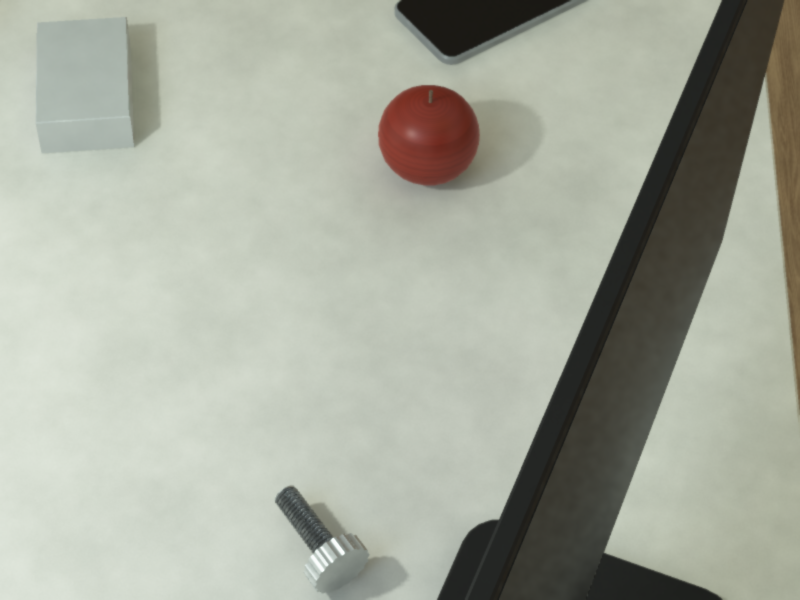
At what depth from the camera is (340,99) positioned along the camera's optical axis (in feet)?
4.287

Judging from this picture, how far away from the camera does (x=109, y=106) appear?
1.252 m

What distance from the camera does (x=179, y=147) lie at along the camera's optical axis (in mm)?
1273

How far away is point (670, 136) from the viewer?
2.134 feet

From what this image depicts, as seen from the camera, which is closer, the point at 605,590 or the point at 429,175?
the point at 605,590

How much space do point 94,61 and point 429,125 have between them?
257 millimetres

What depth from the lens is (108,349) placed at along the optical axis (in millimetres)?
1159

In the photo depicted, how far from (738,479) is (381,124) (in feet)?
1.137

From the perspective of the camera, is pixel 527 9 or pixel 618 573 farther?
pixel 527 9

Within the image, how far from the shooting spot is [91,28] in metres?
1.301

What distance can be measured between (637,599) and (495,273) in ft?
0.871

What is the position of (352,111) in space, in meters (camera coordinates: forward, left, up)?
(1.299, 0.035, 0.138)

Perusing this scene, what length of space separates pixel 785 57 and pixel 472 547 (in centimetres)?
167.2

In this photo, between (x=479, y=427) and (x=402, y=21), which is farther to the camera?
(x=402, y=21)

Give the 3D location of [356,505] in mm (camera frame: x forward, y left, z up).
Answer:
(1090, 27, -127)

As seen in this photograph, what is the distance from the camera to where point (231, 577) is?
1.057 metres

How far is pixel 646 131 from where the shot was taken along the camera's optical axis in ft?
4.245

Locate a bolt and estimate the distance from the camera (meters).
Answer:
(326, 549), 1.028 meters
